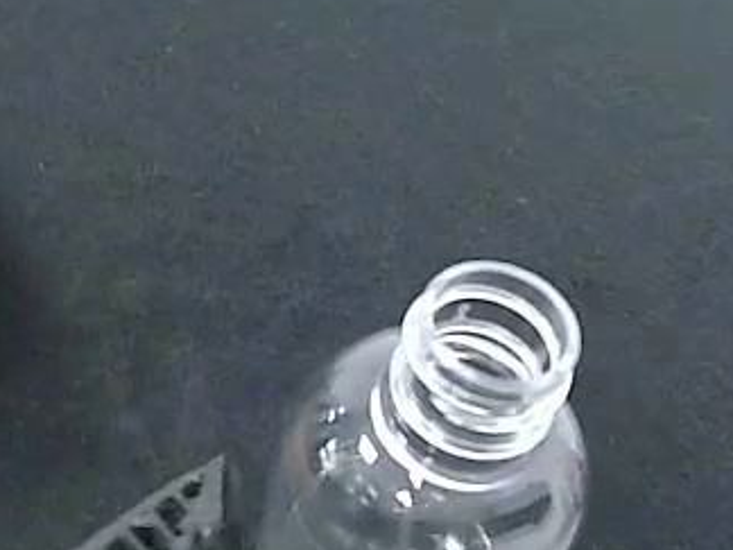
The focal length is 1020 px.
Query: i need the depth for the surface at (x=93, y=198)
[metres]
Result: 0.255 metres
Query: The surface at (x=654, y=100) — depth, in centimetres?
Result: 31.8 centimetres
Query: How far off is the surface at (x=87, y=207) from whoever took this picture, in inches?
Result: 9.9 inches
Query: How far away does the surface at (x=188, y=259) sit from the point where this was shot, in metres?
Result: 0.247 metres
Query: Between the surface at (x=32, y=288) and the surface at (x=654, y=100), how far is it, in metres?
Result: 0.192 metres
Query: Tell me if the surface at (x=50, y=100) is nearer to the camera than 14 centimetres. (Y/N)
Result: N
